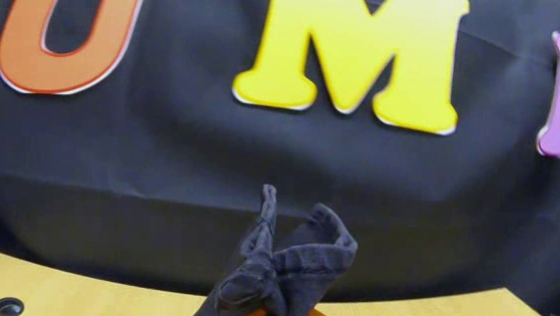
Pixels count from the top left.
From where this photo was taken, how far away is the spot at 413,39? Roughly is fine. Answer in a sentence.
Answer: That's 44cm.
Which one is less deep in the scene, the spot at 236,174 or the spot at 547,215? Answer in a sentence.
Answer: The spot at 236,174 is nearer the lens.
Please estimate how far the spot at 413,39 lies from the spot at 426,28. Roughly is fine. Tell me briefly.
Answer: Best guess: 4cm.
Depth of the spot at 411,101 from the viewer? Roughly is fine. Tell me briefly.
Answer: About 45cm.
Camera-to-spot at 426,28 range? Roughly is fine. Tell me briefly.
Answer: About 44cm.
